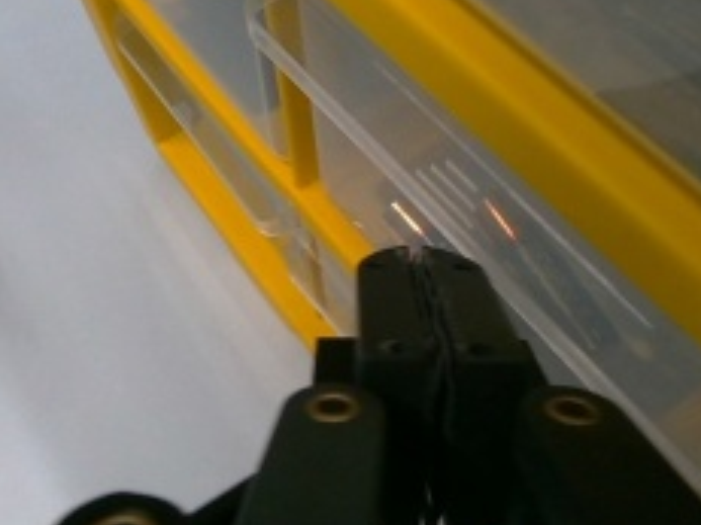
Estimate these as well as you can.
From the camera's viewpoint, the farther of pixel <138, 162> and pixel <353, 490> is pixel <138, 162>.
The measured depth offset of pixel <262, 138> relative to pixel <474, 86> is 10.6 centimetres.
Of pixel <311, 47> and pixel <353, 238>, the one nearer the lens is pixel <311, 47>.
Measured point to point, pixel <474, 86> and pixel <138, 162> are 29.0 centimetres apart.
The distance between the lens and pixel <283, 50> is 13.9 centimetres.
